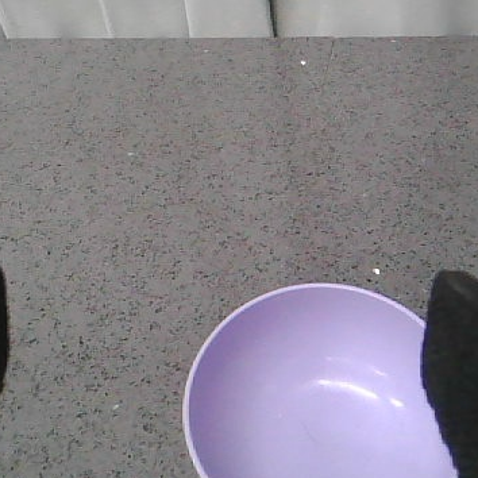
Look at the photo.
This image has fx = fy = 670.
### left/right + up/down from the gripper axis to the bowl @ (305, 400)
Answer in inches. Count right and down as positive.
(1.8, 7.2)

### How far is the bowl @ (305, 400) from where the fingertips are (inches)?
10.4

